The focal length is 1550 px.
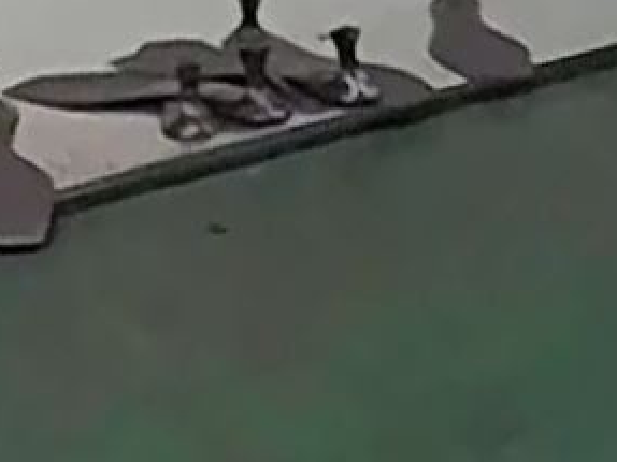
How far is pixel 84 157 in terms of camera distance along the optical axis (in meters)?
1.16

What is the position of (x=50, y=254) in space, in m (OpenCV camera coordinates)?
(-0.169, 0.016, 1.045)

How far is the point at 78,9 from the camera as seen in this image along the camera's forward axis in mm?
2126

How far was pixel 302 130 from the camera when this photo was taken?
3.949 feet

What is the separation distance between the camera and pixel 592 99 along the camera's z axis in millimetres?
1220

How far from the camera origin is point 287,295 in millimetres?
999

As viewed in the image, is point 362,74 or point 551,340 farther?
point 362,74

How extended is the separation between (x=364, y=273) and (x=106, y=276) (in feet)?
0.54

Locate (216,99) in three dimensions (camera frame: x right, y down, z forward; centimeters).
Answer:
(-6.9, -9.9, 119.2)

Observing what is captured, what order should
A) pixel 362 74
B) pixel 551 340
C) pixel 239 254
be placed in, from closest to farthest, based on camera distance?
1. pixel 551 340
2. pixel 239 254
3. pixel 362 74

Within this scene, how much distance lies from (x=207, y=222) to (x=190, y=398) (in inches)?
8.30

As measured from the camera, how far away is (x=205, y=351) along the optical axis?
0.94 meters

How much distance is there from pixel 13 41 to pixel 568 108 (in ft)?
3.54

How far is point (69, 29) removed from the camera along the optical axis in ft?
6.97

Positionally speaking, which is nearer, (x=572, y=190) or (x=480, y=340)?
(x=480, y=340)

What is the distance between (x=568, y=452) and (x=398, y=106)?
1.491ft

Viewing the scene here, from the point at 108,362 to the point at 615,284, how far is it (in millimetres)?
317

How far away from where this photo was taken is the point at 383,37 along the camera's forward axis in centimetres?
213.6

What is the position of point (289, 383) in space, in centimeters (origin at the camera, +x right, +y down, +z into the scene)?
(-1.1, 9.0, 91.3)

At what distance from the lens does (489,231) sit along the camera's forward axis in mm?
1042

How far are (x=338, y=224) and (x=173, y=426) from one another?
247 millimetres

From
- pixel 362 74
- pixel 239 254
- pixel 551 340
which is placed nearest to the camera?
pixel 551 340

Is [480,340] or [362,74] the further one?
[362,74]
